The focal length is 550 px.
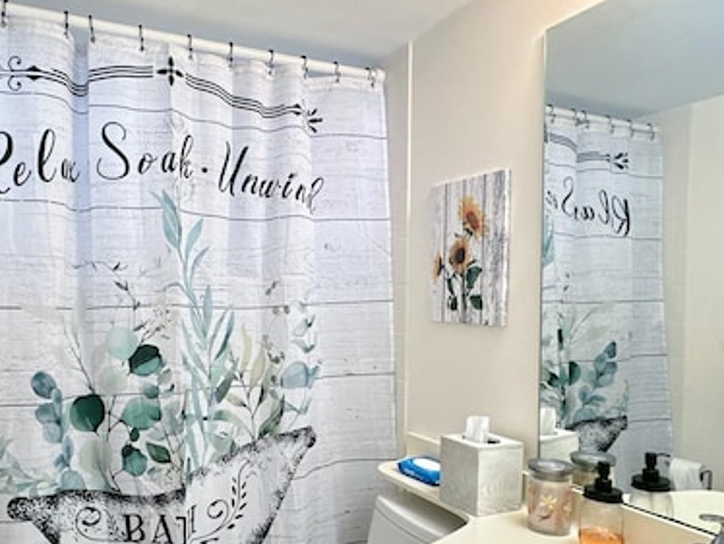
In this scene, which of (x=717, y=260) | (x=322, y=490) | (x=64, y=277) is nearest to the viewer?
(x=717, y=260)

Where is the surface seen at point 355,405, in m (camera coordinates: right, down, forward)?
(-0.03, 0.46, 1.86)

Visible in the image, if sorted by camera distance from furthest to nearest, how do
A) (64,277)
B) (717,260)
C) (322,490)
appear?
(322,490), (64,277), (717,260)

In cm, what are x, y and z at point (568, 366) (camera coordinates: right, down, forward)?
(48, 23, 137)

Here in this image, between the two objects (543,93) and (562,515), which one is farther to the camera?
(543,93)

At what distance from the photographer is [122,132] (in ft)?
5.01

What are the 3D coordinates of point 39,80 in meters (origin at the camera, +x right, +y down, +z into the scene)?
(-0.86, -0.50, 1.42)

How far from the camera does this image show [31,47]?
1.42 m

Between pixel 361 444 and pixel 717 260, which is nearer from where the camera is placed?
pixel 717 260

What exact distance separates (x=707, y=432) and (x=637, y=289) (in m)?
0.32

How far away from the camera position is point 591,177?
1368mm

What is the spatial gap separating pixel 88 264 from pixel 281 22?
91cm

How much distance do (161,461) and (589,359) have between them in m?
1.17

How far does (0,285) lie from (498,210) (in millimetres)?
1327

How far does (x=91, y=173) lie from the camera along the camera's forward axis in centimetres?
149

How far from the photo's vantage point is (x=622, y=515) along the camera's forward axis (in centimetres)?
115

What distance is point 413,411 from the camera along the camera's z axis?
1.83 m

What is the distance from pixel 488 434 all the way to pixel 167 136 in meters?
1.21

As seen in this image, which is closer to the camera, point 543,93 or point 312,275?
point 543,93

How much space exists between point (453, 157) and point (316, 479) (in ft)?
3.62

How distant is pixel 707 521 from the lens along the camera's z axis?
3.56 feet

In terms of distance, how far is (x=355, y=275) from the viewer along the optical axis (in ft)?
6.18

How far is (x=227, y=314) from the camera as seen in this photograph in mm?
1661
